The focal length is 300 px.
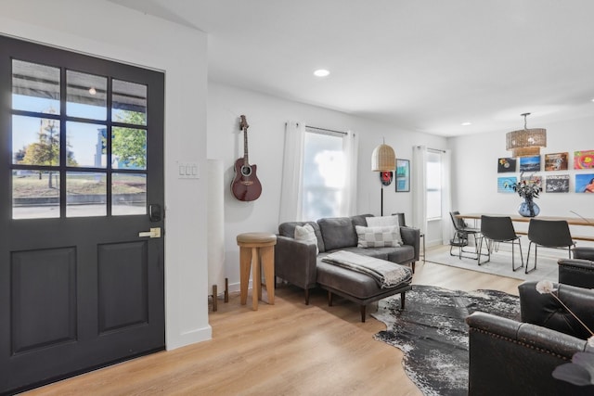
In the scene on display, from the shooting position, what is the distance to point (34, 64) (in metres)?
1.82

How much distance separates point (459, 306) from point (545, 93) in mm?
3025

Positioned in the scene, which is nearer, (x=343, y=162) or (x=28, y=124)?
(x=28, y=124)

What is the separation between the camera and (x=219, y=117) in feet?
11.7

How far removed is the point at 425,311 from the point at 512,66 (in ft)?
8.80

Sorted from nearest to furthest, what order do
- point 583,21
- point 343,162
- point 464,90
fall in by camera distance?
point 583,21 → point 464,90 → point 343,162

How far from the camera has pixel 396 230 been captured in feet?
14.4

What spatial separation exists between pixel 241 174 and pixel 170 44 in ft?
5.41

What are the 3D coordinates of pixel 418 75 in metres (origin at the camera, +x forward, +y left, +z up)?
(3.32, -1.36, 1.38)

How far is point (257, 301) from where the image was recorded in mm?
3148

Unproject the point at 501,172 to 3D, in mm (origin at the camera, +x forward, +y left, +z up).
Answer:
(6164, -4272, 523)

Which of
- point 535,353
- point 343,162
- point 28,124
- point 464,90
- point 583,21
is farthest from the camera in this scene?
point 343,162

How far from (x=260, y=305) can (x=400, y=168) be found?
4109mm

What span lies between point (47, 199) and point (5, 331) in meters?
0.79

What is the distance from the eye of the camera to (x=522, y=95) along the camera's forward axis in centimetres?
396

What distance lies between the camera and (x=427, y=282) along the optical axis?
3.96m

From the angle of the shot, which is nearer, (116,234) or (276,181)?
(116,234)

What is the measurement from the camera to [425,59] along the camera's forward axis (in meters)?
2.92

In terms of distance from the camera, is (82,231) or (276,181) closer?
(82,231)

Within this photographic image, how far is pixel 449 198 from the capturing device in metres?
6.82

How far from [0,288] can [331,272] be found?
253cm

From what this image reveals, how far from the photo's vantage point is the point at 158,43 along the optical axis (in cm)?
222

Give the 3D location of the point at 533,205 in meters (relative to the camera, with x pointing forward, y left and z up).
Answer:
(4.99, -3.99, -0.13)
